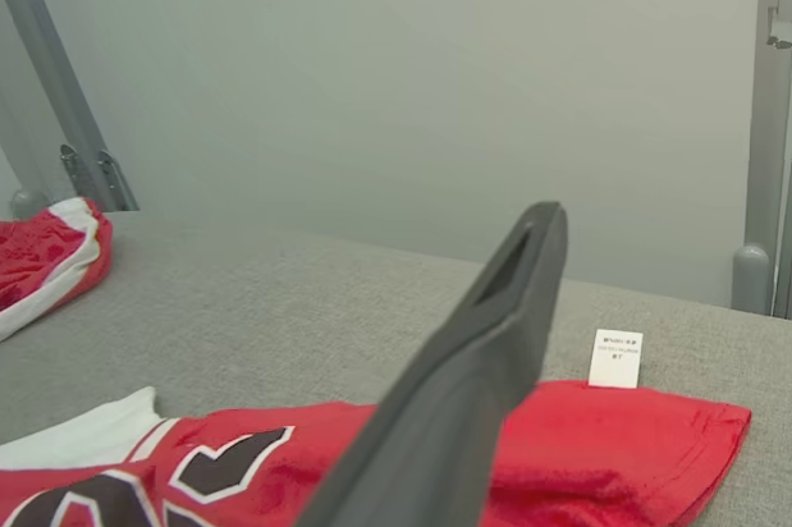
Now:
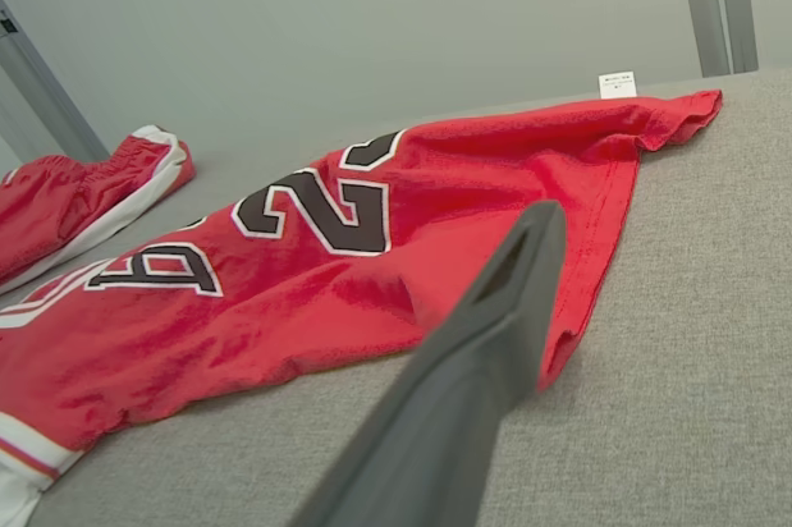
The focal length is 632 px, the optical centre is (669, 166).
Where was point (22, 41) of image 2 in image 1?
[38, 3]
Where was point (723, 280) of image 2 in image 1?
out of view
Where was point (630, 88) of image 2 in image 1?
[632, 367]
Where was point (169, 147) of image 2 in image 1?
[83, 239]
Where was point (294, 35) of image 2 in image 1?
[310, 77]
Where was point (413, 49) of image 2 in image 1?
[431, 127]
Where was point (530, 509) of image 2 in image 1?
out of view
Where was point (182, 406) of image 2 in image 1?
out of view
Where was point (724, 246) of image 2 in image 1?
out of view
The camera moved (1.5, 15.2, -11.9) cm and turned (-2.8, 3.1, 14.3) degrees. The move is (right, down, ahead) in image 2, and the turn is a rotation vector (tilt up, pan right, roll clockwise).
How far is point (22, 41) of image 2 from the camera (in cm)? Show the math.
In image 1: (38, 3)
Lens distortion: too large to triangulate
Depth ≈ 88.6 cm
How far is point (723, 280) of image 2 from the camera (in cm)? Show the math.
In image 1: out of view, so can't triangulate
Depth ≈ 28.6 cm
